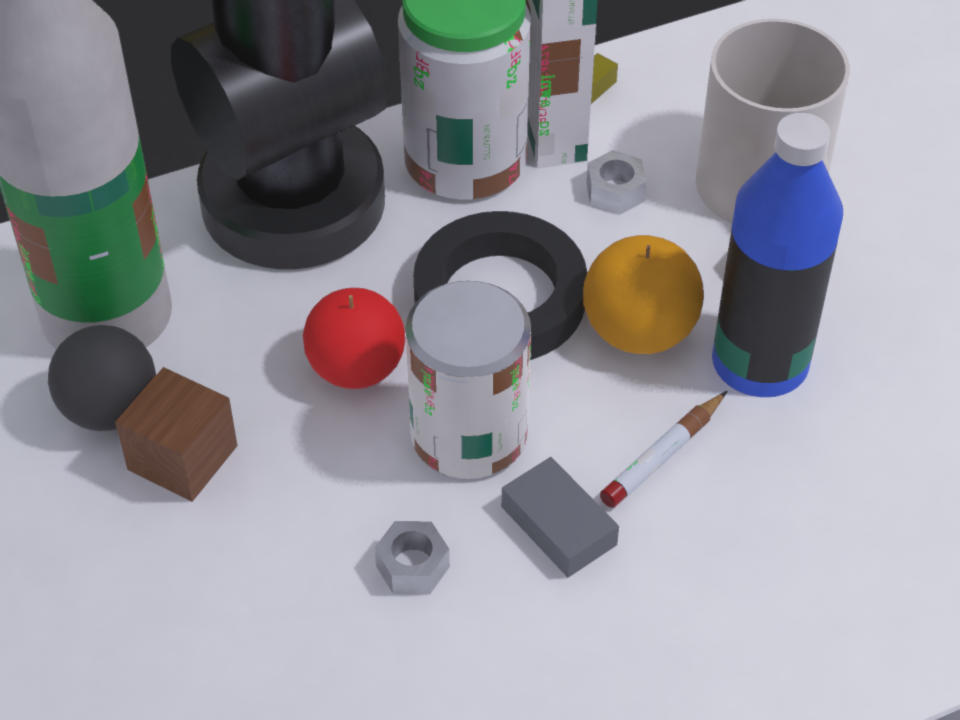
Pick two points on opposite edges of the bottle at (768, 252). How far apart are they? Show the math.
Physical span ≈ 6.3 cm
Edge pixels: (729, 244), (832, 265)
Apparent span = √((832 − 729)² + (265 − 244)²) = 105 px
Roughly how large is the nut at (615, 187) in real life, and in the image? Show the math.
Physical span ≈ 4.5 cm
Edge pixels: (614, 212), (618, 152)
Apparent span = √((618 − 614)² + (212 − 152)²) = 60 px
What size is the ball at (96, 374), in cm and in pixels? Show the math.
Physical span ≈ 6.4 cm
Edge pixels: (65, 416), (128, 332)
Apparent span = √((128 − 65)² + (416 − 332)²) = 105 px
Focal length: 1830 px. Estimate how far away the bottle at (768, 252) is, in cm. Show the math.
Depth = focal length × physical span ÷ apparent span = 1830 × 6.3 ÷ 105 = 109.8 cm
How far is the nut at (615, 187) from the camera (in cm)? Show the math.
Depth = focal length × physical span ÷ apparent span = 1830 × 4.5 ÷ 60 = 137.2 cm
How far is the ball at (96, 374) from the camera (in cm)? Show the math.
Depth = focal length × physical span ÷ apparent span = 1830 × 6.4 ÷ 105 = 111.5 cm
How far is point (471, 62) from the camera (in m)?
1.187
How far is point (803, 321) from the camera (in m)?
1.127
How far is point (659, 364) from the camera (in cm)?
119.8
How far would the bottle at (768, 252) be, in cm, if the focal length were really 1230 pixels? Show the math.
Depth = focal length × physical span ÷ apparent span = 1230 × 6.3 ÷ 105 = 73.8 cm
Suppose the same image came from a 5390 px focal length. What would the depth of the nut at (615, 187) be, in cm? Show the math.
Depth = focal length × physical span ÷ apparent span = 5390 × 4.5 ÷ 60 = 404.2 cm
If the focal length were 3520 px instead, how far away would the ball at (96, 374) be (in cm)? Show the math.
Depth = focal length × physical span ÷ apparent span = 3520 × 6.4 ÷ 105 = 214.6 cm
